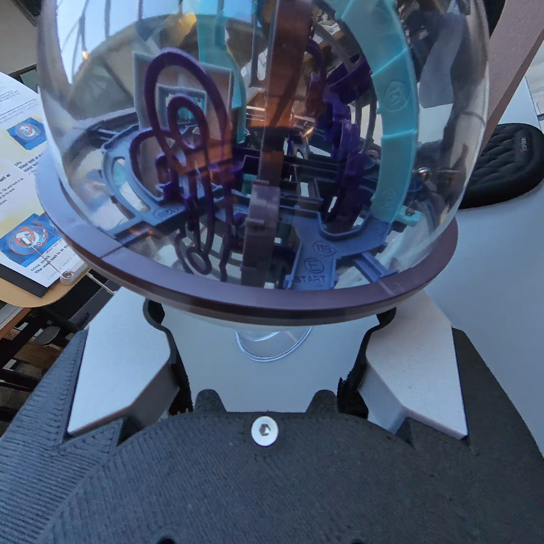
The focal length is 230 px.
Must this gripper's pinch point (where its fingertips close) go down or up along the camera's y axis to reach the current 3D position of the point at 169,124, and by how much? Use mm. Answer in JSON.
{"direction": "up", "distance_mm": 26}

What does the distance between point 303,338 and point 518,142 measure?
297 millimetres

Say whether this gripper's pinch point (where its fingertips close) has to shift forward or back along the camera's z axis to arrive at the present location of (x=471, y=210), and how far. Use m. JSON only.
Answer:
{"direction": "forward", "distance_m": 0.078}

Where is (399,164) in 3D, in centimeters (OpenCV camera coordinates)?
(3.9, -3.3, 7.1)

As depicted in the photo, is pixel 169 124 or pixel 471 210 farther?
pixel 471 210

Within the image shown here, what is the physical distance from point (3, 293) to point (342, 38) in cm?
53.8

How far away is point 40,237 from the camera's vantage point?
0.391 metres

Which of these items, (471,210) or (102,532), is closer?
(102,532)

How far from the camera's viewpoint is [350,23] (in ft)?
0.204

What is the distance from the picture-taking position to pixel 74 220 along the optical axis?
2.66 inches

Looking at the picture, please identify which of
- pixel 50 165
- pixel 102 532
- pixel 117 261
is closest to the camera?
pixel 102 532

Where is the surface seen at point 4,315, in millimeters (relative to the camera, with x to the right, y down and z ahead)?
(-1591, 257, 1358)

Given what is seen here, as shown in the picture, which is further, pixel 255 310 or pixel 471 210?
pixel 471 210

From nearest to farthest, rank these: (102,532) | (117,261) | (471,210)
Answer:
(102,532)
(117,261)
(471,210)

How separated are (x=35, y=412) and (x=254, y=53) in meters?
0.107

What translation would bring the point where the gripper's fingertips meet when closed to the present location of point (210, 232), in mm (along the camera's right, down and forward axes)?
(-18, 3, -85)

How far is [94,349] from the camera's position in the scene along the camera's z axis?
0.240 ft

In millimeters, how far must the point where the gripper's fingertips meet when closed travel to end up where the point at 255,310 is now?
96

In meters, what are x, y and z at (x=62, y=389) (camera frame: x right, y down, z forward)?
(-0.057, 0.032, 0.062)

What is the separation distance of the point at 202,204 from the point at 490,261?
240 mm

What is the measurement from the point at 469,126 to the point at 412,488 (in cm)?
10.3

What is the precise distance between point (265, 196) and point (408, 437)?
7.1 cm

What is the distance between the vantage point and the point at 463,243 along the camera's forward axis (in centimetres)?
21.4

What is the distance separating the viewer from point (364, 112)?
0.068m

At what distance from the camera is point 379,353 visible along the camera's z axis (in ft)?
0.234

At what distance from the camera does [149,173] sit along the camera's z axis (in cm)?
6.7

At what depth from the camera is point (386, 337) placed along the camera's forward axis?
0.250 feet
